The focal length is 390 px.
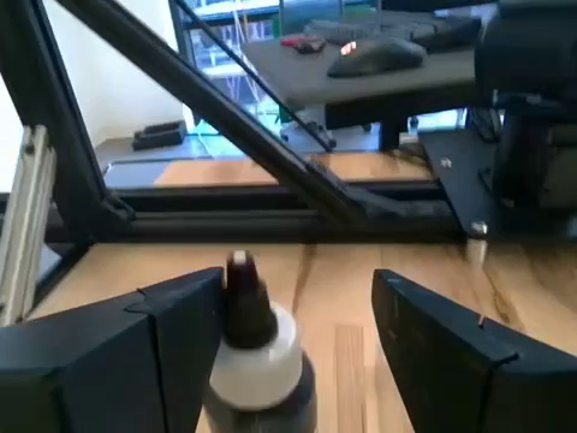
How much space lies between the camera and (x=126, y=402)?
48 millimetres

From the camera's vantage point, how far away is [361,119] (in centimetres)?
51.0

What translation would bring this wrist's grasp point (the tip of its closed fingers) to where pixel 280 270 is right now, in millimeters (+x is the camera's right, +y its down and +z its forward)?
(-10, 20, 171)

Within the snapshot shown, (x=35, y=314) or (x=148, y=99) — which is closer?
(x=35, y=314)

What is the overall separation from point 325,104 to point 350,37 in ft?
0.841

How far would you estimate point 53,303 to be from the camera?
26.8 cm

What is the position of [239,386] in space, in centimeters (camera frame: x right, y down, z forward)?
(-1.3, 4.6, 10.4)

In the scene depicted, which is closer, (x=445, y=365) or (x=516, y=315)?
(x=445, y=365)

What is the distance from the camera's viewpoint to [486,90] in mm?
253

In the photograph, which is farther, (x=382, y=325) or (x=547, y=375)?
(x=382, y=325)

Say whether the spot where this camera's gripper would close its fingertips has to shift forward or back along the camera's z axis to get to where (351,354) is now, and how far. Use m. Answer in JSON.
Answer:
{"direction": "forward", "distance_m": 0.102}

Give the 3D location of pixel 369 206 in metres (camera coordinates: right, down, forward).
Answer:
(0.060, -0.008, 0.293)

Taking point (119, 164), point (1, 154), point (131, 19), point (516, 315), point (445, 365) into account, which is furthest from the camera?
point (119, 164)

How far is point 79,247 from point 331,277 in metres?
0.216

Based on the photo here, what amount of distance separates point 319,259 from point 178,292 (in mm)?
216

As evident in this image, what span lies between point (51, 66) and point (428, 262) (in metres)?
0.298

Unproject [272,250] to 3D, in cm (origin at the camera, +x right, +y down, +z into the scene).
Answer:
(-1.3, 2.7, 30.3)

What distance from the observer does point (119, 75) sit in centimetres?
290.6

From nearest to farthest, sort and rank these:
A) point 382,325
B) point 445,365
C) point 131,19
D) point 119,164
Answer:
point 445,365 < point 382,325 < point 131,19 < point 119,164

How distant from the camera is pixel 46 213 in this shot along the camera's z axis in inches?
11.11

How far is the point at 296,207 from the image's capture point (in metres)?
0.328

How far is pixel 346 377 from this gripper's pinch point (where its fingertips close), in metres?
0.112

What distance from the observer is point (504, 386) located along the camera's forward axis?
2.29 inches

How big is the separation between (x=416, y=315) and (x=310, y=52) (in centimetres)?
67.9

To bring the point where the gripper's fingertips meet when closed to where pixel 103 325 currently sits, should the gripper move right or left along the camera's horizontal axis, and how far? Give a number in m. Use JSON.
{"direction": "left", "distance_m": 0.031}

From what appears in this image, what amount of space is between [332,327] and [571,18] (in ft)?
0.696

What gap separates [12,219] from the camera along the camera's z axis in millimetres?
265
